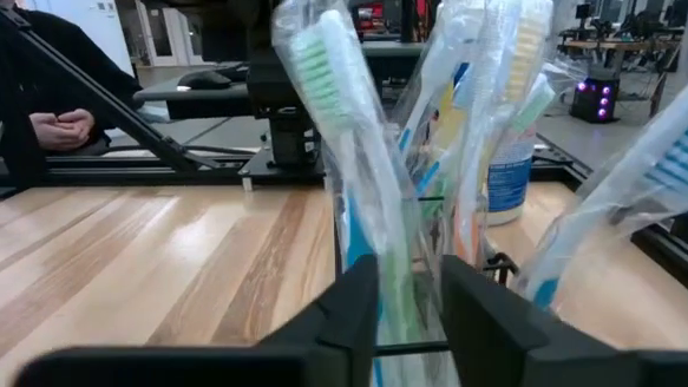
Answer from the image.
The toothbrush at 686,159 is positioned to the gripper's right.
